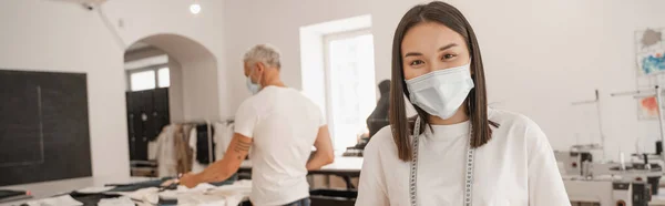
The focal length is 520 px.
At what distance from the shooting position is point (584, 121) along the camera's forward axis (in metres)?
5.37

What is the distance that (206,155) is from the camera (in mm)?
7668

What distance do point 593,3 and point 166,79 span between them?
881 centimetres

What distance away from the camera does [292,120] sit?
2.59 meters

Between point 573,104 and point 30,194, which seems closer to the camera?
point 30,194

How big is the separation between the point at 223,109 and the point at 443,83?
7233 millimetres

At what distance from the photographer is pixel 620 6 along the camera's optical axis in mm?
5133

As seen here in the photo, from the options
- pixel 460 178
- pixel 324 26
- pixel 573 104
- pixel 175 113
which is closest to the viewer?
pixel 460 178

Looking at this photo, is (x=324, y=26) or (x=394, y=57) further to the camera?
(x=324, y=26)

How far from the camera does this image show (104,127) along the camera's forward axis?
6.43m

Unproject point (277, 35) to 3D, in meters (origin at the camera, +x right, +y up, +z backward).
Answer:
(-0.80, 0.98, -7.58)

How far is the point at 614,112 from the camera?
17.1 ft

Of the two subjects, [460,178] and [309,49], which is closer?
[460,178]

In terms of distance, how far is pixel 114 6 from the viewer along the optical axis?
650 centimetres

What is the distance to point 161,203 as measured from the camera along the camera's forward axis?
263 centimetres

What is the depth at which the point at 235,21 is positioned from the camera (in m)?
8.02

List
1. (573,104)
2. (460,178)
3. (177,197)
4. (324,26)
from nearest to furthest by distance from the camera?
(460,178)
(177,197)
(573,104)
(324,26)

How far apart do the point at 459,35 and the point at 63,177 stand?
19.8 ft

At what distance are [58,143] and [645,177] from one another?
576 centimetres

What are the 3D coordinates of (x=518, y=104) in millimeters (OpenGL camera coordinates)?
(2054, -18, -5762)

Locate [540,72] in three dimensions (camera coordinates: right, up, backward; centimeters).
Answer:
(224, 33, -561)

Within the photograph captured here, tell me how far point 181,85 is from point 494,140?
8.30 metres

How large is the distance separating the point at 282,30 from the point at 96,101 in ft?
8.69
